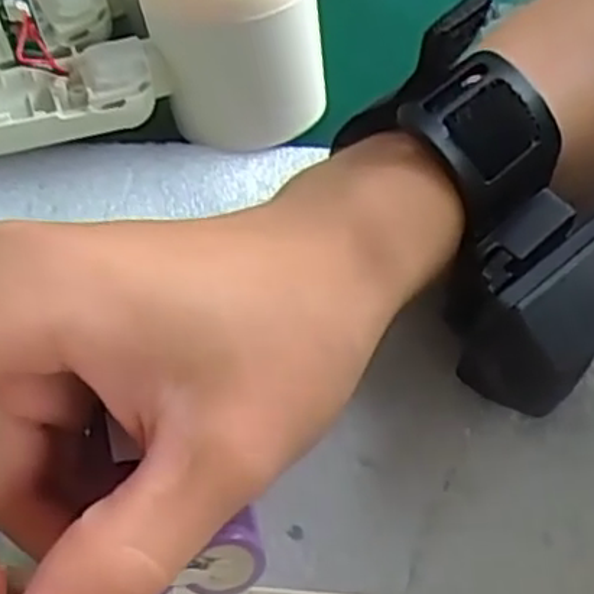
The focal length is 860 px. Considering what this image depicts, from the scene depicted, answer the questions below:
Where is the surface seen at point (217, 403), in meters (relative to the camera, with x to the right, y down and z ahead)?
(-0.015, 0.020, 0.159)

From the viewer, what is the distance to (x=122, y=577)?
15.0 centimetres

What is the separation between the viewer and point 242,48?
0.28m

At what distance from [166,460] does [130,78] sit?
0.540 feet

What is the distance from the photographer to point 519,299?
0.21m

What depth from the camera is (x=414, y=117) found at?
216 mm

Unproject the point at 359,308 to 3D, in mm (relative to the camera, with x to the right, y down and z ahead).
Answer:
(14, 3, 189)

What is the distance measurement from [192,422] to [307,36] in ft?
0.57

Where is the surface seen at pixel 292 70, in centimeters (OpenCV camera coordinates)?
(-0.1, -7.4, 29.7)

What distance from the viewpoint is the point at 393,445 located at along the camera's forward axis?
22.8 centimetres

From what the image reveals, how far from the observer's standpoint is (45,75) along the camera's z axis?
0.31 metres

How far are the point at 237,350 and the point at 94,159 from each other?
15.6cm

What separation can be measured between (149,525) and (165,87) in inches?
7.26

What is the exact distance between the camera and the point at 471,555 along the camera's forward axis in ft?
0.68

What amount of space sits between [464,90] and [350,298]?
0.217ft

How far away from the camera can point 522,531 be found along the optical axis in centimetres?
20.9

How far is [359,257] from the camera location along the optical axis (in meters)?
0.19
